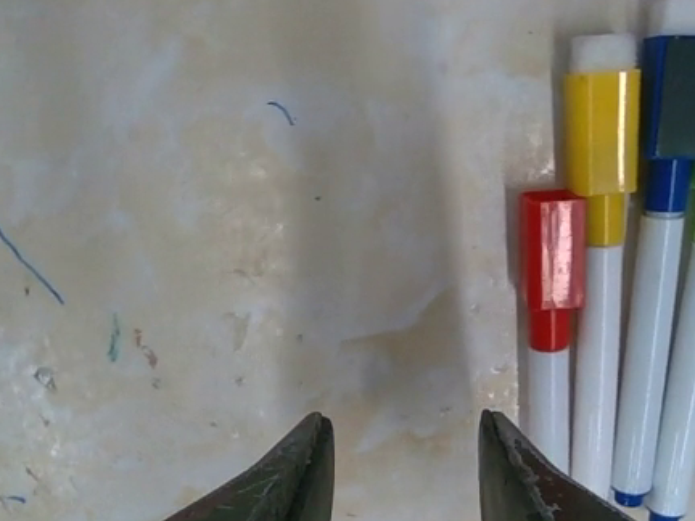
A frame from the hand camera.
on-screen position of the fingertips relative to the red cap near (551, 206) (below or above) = below
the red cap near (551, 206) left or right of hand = right
